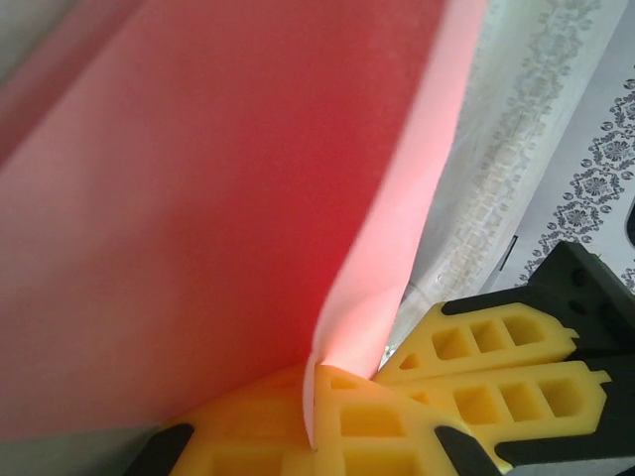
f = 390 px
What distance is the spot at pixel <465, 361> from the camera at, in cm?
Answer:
10.3
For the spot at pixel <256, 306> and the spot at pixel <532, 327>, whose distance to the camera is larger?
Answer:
spot at pixel <532, 327>
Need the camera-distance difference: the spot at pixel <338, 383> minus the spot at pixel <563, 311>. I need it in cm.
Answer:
-2.8
